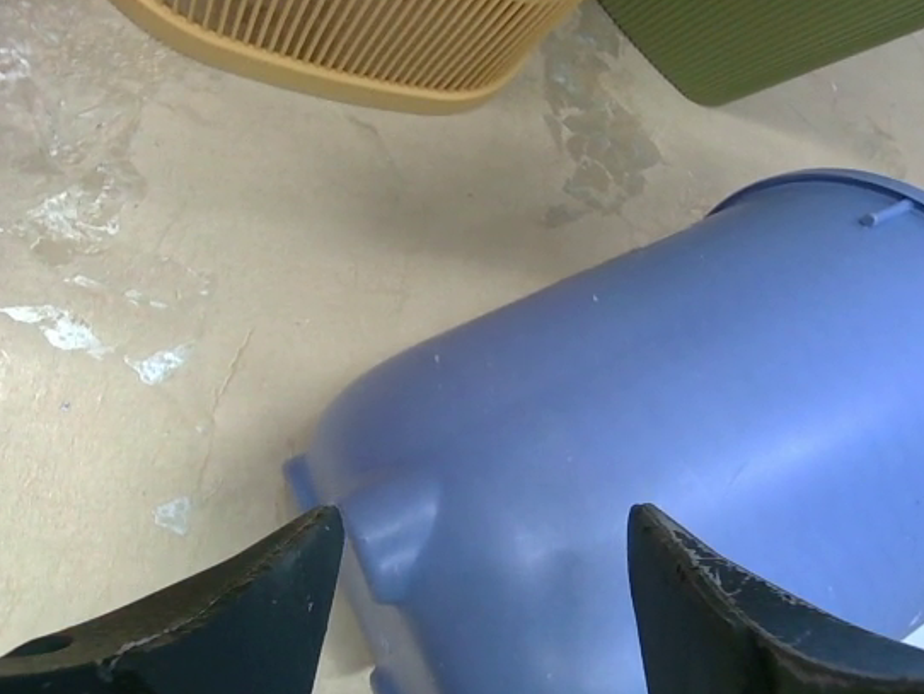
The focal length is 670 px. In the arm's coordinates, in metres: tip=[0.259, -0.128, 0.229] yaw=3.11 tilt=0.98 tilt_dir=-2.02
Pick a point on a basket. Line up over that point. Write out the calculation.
Basket: at (421, 52)
Going straight down, the gripper lands at: (392, 495)
Gap right in the image ≈ 0.054 m
Gap up in the image ≈ 0.201 m
Image right, in the arm's axes = (cos(yaw), sin(yaw)) = (cos(3.11), sin(3.11)) = (-1.000, 0.032)
Image up, in the arm's axes = (-sin(yaw), cos(yaw)) = (-0.032, -1.000)
Move = gap right × image right + gap up × image up = 0.054 × (-1.000, 0.032) + 0.201 × (-0.032, -1.000) = (-0.060, -0.199) m
New position = tip + move = (0.259, -0.128) + (-0.060, -0.199) = (0.199, -0.327) m
Distance to move = √((-0.060)² + (-0.199)²) = 0.208 m
Lined up to begin with (within 0.02 m)? 0.208 ≥ 0.02, so no
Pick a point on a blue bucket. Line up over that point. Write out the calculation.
Blue bucket: at (812, 374)
Going straight down, the gripper lands at: (392, 495)
Gap right in the image ≈ 0.133 m
Gap up in the image ≈ 0.039 m
Image right, in the arm's axes = (cos(yaw), sin(yaw)) = (cos(3.11), sin(3.11)) = (-1.000, 0.032)
Image up, in the arm's axes = (-sin(yaw), cos(yaw)) = (-0.032, -1.000)
Move = gap right × image right + gap up × image up = 0.133 × (-1.000, 0.032) + 0.039 × (-0.032, -1.000) = (-0.134, -0.035) m
New position = tip + move = (0.259, -0.128) + (-0.134, -0.035) = (0.125, -0.163) m
Distance to move = √((-0.134)² + (-0.035)²) = 0.138 m
Lined up to begin with (within 0.02 m)? 0.138 ≥ 0.02, so no
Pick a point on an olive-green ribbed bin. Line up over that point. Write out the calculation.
Olive-green ribbed bin: at (721, 46)
Going straight down, the gripper lands at: (392, 495)
Gap right in the image ≈ 0.260 m
Gap up in the image ≈ 0.266 m
Image right, in the arm's axes = (cos(yaw), sin(yaw)) = (cos(3.11), sin(3.11)) = (-1.000, 0.032)
Image up, in the arm's axes = (-sin(yaw), cos(yaw)) = (-0.032, -1.000)
Move = gap right × image right + gap up × image up = 0.260 × (-1.000, 0.032) + 0.266 × (-0.032, -1.000) = (-0.269, -0.258) m
New position = tip + move = (0.259, -0.128) + (-0.269, -0.258) = (-0.010, -0.386) m
Distance to move = √((-0.269)² + (-0.258)²) = 0.373 m
Lined up to begin with (within 0.02 m)? 0.373 ≥ 0.02, so no
